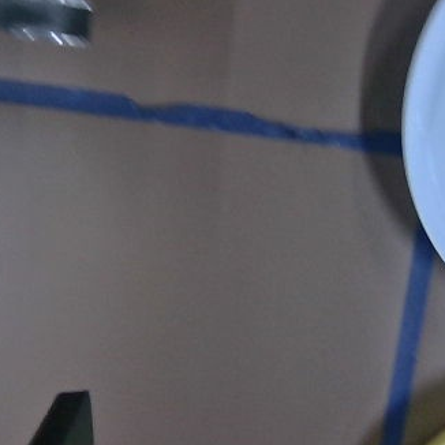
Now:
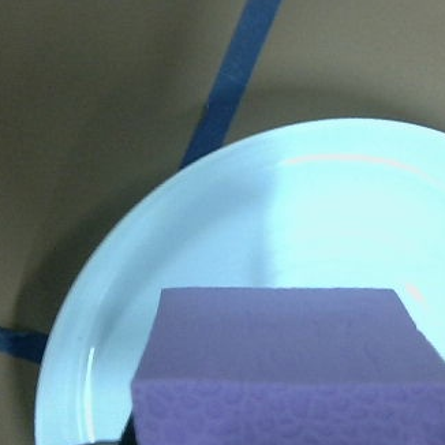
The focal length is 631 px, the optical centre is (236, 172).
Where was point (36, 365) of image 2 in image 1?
[386, 155]
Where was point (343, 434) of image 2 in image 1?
out of view
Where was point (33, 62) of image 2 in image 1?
out of view
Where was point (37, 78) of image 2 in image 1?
out of view
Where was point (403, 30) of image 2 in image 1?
out of view
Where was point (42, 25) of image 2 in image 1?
out of view
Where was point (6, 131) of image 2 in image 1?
out of view
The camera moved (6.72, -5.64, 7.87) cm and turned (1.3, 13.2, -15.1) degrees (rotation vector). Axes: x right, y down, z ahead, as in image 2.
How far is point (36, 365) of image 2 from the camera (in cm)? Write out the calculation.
Match in image 1: (386, 155)
Lens distortion: small
With the camera's turn undone = (386, 155) rotated by (-1.3, -13.2, 15.1) degrees = (237, 189)
Shift in x = 237 - 36 = 201 px
Pixels from centre = 237 - 236 = 1 px
Depth = (focal length · move right - pixels from centre · move ahead) / shift = (631 · 6.72 - 1 · 7.87) / 201 = (4240.32 - 7.87) / 201 = 4232.45 / 201 = 21.1 cm
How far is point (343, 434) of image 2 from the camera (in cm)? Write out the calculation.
Match in image 1: out of view, so can't triangulate
Depth by eye ≈ 11.4 cm
